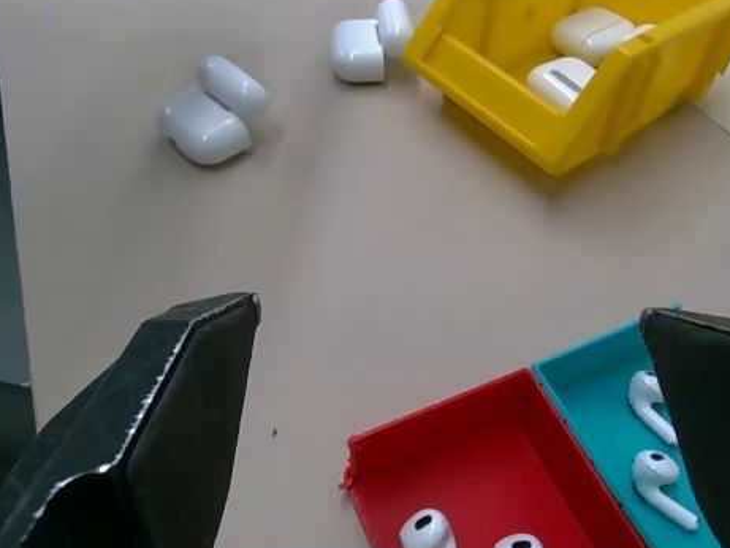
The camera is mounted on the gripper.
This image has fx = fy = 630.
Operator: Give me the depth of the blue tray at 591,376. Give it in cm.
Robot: It's about 23.9 cm away.
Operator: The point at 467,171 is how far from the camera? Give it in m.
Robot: It's roughly 0.329 m from the lens.
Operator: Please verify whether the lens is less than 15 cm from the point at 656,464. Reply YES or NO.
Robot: NO.
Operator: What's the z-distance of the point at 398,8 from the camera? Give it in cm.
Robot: Estimated at 38.2 cm.
